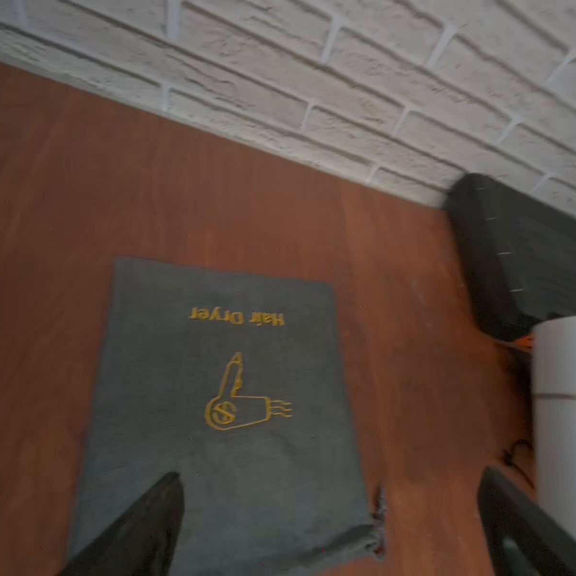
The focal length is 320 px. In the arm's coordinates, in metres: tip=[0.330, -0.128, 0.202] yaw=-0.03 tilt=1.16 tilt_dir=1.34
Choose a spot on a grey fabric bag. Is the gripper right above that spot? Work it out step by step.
Grey fabric bag: pixel (221, 399)
Going straight down, the gripper lands at: (227, 525)
Error right in the image: about -0.022 m
Error up in the image: about 0.083 m
Image right, in the arm's axes = (cos(yaw), sin(yaw)) = (cos(-0.03), sin(-0.03)) = (1.000, -0.030)
Image up, in the arm's axes = (-sin(yaw), cos(yaw)) = (0.030, 1.000)
Move = error right * image right + error up * image up = -0.022 * (1.000, -0.030) + 0.083 * (0.030, 1.000) = (-0.020, 0.084) m
Target = tip + move = (0.330, -0.128) + (-0.020, 0.084) = (0.310, -0.044) m
Length of the move = sqrt((-0.020)^2 + 0.084^2) = 0.086 m
Lined up (within 0.02 m)? 0.086 >= 0.02, so no
